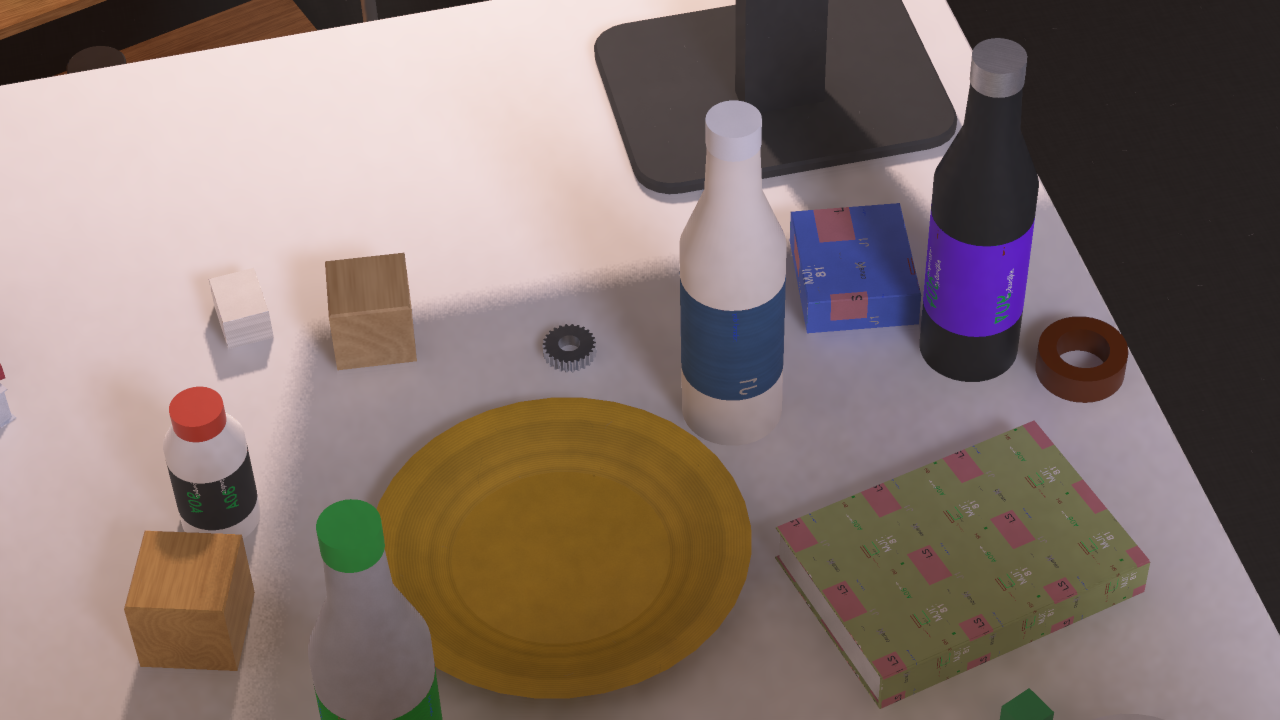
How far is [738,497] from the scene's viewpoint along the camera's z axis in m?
1.43

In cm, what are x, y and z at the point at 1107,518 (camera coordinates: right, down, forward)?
(26.2, 8.9, 140.1)

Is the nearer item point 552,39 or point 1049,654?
point 1049,654

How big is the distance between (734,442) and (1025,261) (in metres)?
0.20

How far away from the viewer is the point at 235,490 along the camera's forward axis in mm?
1411

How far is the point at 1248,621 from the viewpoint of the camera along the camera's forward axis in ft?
4.54

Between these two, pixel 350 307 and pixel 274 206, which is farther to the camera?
pixel 274 206

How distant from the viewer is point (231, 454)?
1.39 meters

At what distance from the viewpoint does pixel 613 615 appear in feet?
4.57

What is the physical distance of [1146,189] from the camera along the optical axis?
2.81 m

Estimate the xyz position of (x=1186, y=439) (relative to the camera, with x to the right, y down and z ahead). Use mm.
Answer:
(558, 81, 2554)

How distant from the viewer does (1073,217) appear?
9.115ft

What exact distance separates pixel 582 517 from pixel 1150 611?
325mm

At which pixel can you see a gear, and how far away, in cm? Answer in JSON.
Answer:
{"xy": [573, 356], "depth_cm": 152.1}

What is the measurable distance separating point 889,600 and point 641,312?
284mm

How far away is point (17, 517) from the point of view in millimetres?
1456

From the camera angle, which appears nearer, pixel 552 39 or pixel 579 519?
pixel 579 519

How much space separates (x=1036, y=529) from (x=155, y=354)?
0.55 meters
